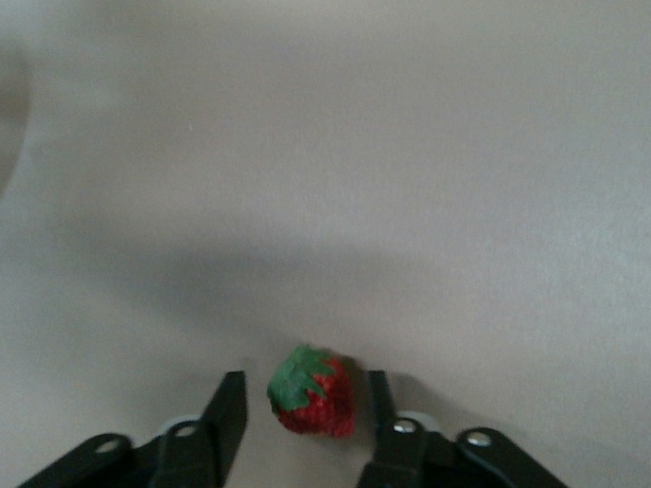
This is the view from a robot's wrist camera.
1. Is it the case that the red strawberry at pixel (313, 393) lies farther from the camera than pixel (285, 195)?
No
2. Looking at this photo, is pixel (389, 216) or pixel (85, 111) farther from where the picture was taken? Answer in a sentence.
I'd go with pixel (85, 111).
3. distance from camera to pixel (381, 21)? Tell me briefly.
About 7.1in from the camera.
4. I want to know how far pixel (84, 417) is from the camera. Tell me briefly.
7.9in or so.
